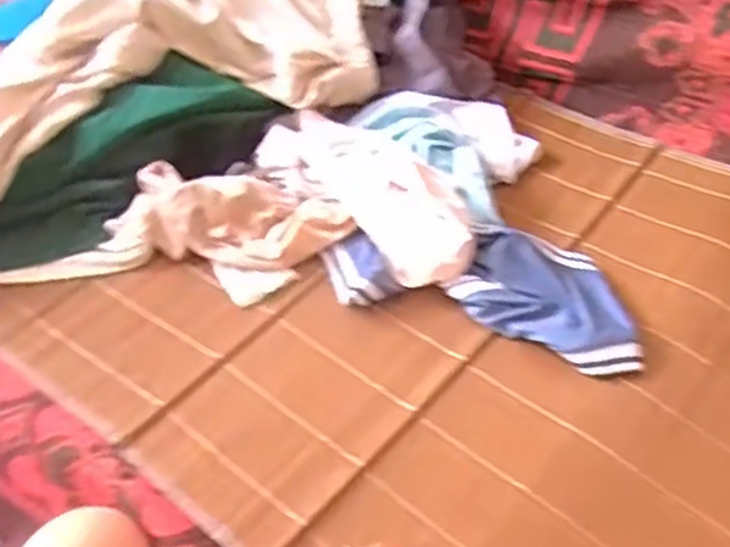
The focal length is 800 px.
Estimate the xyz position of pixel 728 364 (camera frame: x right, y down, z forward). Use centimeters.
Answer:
(29.0, 7.3, 63.8)

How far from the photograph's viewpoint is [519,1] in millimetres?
894

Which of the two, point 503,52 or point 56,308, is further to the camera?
point 503,52

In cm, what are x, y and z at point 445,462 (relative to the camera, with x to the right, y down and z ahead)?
(6.0, 14.0, 59.5)

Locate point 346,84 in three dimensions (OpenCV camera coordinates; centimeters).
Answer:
(-1.9, -20.1, 84.8)

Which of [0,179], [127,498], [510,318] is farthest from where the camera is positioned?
[0,179]

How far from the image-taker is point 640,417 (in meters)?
0.614

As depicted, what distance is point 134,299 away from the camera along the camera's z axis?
72.7cm

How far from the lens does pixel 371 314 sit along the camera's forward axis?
70.2 centimetres

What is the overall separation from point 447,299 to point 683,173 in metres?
0.283

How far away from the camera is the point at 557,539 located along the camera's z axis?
1.842ft

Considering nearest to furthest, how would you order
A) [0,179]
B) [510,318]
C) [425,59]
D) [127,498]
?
[127,498] → [510,318] → [0,179] → [425,59]

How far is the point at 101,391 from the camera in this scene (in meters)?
0.654

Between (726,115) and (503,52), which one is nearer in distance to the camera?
(726,115)

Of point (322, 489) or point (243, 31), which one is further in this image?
point (243, 31)

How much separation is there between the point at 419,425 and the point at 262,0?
0.513 m

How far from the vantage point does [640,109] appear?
847 mm

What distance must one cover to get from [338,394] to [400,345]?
7.3 cm

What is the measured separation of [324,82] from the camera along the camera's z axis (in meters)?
0.836

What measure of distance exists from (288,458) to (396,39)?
1.602ft

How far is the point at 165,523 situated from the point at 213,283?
24.0 cm

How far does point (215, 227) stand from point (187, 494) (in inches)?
10.19

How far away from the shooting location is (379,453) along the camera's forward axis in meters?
0.600
